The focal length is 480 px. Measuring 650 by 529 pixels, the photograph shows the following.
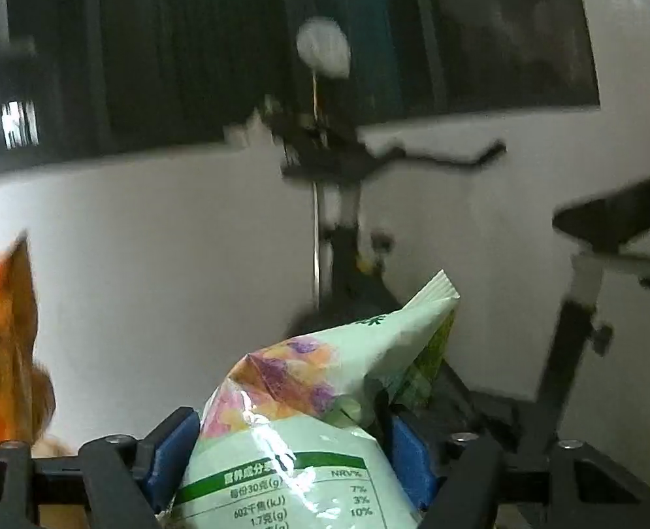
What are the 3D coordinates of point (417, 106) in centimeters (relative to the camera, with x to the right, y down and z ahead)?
(28.0, -47.3, 139.7)

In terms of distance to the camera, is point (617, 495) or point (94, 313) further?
point (94, 313)

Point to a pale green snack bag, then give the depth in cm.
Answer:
[319, 433], 10.3 cm

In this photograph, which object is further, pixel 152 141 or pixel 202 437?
pixel 152 141

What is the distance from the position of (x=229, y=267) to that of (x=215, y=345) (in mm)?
230

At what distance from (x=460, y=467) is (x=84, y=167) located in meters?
1.233

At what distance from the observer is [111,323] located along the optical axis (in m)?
1.160

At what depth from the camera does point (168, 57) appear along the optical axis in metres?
1.356

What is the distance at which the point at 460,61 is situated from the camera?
4.051 ft

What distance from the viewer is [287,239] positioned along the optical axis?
1519 mm

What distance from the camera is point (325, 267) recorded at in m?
1.585

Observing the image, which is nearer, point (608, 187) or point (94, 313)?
point (608, 187)

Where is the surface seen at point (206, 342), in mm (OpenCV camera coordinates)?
(-335, 221, 1343)

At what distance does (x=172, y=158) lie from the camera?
1.272m

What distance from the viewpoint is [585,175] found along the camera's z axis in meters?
0.943

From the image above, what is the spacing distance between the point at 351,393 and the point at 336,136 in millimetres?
1126

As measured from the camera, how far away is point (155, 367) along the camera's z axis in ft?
4.077

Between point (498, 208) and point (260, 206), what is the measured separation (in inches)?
27.33
